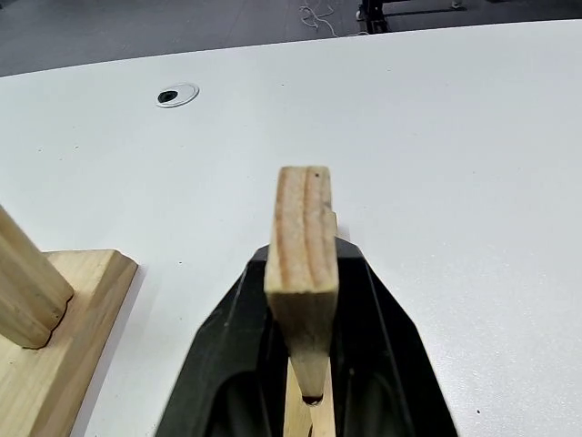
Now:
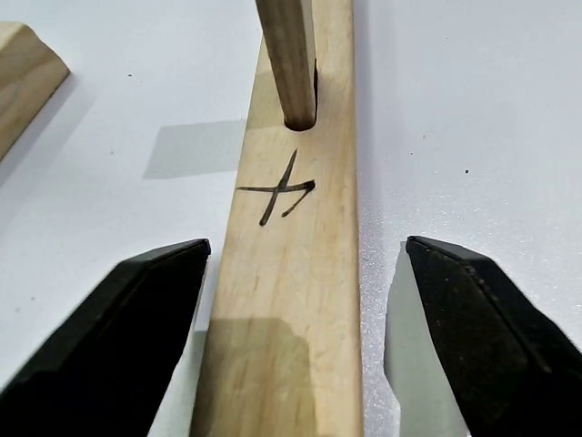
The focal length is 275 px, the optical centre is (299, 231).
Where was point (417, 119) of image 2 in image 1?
hidden
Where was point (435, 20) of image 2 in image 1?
[347, 178]
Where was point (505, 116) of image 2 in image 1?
[395, 237]
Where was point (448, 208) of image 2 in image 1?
hidden
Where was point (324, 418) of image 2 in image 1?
out of view
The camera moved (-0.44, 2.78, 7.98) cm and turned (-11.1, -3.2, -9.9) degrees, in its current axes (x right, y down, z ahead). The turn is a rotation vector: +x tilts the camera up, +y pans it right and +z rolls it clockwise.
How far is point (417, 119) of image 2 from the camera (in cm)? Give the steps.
Match in image 1: hidden, so can't triangulate
Depth: about 12.2 cm
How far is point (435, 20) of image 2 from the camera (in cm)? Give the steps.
Match in image 1: (347, 178)
Lens distortion: small
Without the rotation = (347, 178) rotated by (11.1, 3.2, 9.9) degrees = (380, 130)
Parallax in y = 130 - 20 = 110 px
Pixels from centre = 130 - 231 = -101 px
Depth = (focal length * move down - pixels from centre * move ahead) / parallax = (275 * 2.78 - (-101) * 7.98) / 110 = (764.5 - (-805.98)) / 110 = 1570.48 / 110 = 14.3 cm
